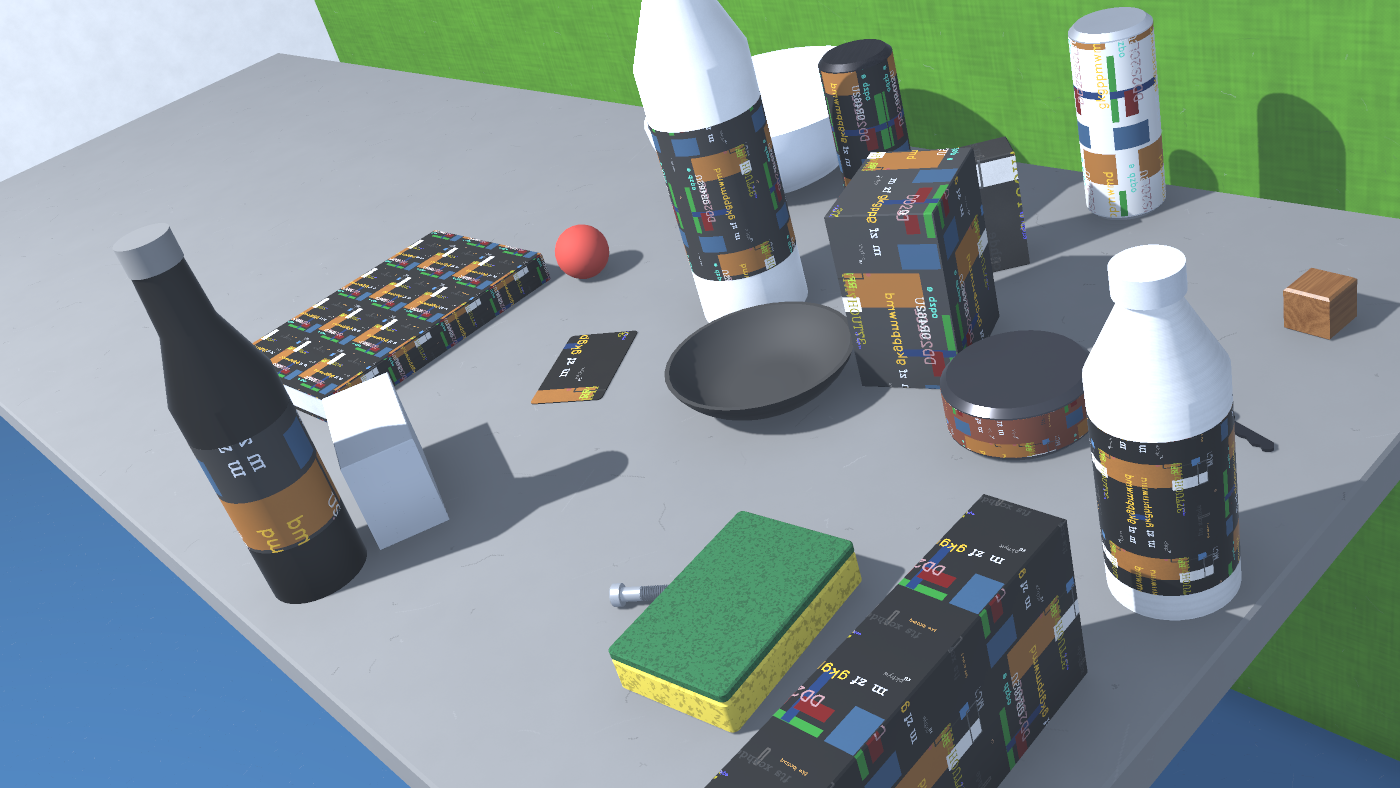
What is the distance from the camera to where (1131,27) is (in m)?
0.832

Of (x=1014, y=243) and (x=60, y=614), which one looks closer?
(x=1014, y=243)

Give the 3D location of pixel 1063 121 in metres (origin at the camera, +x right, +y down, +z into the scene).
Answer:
(0.299, -0.224, 1.082)

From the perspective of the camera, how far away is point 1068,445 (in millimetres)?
709

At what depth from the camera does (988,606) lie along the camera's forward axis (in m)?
0.505

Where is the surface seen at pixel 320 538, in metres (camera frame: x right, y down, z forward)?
(-0.220, 0.084, 0.761)

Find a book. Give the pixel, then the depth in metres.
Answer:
(399, 315), 1.019 metres

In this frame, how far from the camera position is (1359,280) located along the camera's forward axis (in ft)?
2.541

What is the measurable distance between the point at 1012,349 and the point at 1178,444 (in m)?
0.210

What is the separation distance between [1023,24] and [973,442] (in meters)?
0.482

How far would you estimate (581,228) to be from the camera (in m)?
1.022

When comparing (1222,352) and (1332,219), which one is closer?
(1222,352)

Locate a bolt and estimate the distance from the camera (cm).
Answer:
(633,593), 69.2 cm

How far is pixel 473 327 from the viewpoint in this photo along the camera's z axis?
3.330 ft

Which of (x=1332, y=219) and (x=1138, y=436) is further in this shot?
(x=1332, y=219)

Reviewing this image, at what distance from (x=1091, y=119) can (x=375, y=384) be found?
1.642ft

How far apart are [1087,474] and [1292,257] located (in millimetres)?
239

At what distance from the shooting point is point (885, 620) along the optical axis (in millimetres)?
512

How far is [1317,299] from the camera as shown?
0.725 m
